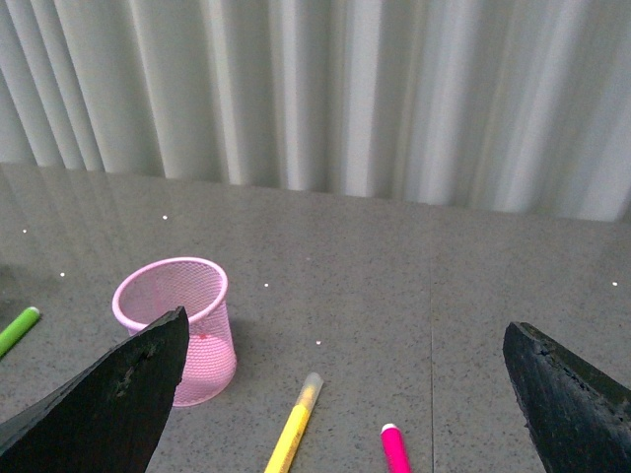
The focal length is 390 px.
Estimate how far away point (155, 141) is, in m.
0.738
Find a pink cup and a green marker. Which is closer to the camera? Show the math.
Pink cup: pixel (193, 283), depth ~ 35.1 cm
Green marker: pixel (27, 319), depth ~ 41.0 cm
Compare the depths: 35.1 < 41.0
Answer: pink cup
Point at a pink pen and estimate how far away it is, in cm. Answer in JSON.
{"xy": [390, 434], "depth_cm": 30.1}
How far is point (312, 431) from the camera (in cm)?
31.3
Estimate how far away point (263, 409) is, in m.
0.330
